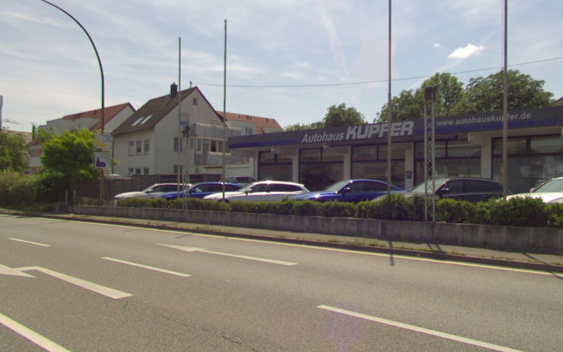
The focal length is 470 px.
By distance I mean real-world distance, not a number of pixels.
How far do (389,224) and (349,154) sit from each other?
16.0 m

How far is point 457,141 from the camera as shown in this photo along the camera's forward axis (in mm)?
23023

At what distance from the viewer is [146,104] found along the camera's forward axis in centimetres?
5888

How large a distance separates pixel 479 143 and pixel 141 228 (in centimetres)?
1472

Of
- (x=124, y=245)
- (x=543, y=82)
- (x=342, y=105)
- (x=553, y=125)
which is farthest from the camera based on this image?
(x=342, y=105)

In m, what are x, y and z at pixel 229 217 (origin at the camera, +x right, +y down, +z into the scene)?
(-1.73, 1.34, 15.66)

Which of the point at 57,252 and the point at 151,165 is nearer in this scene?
the point at 57,252

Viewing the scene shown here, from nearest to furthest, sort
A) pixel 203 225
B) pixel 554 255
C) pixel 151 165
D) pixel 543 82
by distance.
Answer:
pixel 554 255, pixel 203 225, pixel 543 82, pixel 151 165

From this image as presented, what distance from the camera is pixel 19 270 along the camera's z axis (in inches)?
337

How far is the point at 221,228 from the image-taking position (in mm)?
14906

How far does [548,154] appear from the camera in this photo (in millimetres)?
19800

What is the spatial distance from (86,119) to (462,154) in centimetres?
5584

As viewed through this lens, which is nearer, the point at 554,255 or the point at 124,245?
the point at 554,255

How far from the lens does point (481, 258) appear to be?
8.13 meters

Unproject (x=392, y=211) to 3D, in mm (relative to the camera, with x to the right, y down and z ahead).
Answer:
(2683, 836, 11202)

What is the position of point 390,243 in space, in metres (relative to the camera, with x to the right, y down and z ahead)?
(2.44, 1.46, 10.42)

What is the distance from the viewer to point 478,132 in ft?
65.3

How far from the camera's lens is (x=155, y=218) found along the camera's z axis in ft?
61.9

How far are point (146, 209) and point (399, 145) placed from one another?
12.4m

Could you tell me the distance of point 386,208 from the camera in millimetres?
11290

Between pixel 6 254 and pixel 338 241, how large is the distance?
726cm

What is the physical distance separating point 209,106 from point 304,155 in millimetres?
24721
